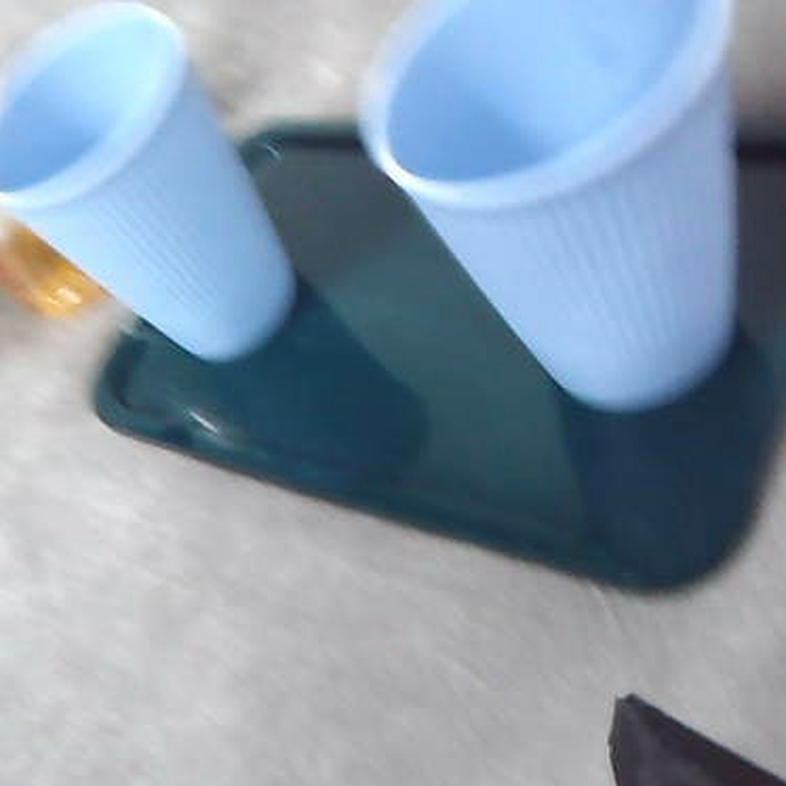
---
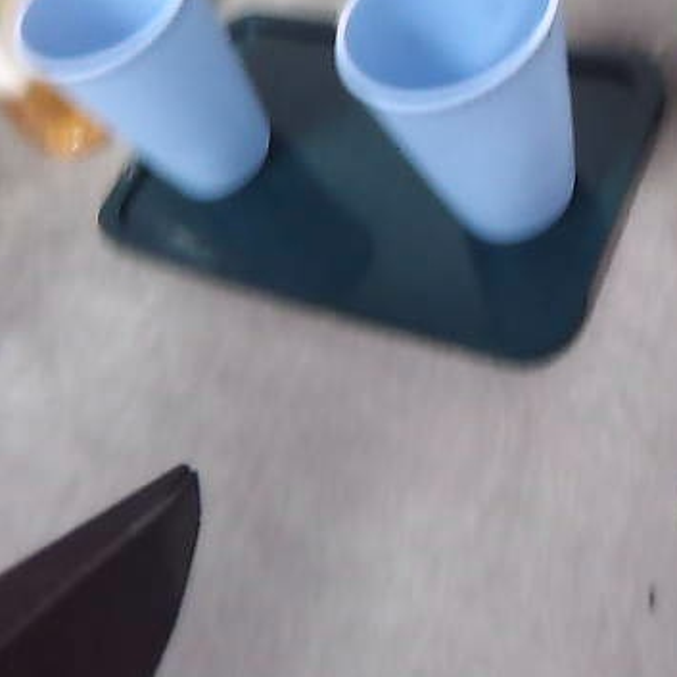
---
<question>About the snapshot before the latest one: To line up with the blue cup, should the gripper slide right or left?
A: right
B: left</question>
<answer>B</answer>
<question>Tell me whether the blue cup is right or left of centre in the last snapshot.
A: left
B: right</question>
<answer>A</answer>
